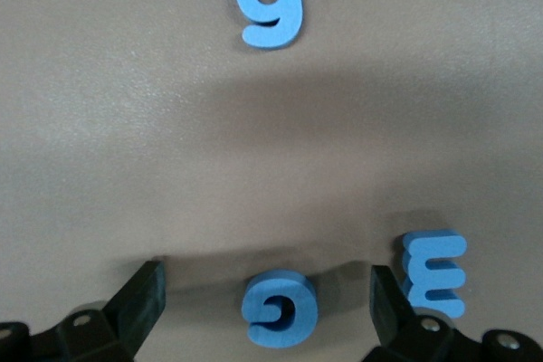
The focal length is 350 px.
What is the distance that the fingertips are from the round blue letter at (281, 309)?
0.8 in in a straight line.
